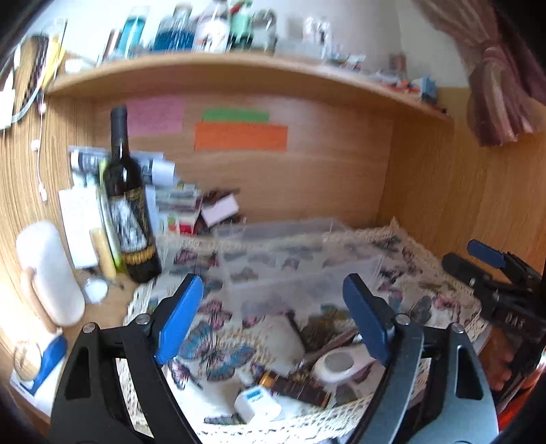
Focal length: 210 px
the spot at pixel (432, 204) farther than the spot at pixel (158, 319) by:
32 cm
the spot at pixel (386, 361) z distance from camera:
5 cm
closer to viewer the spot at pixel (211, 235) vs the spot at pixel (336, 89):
The spot at pixel (336, 89)
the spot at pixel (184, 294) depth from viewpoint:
9 cm
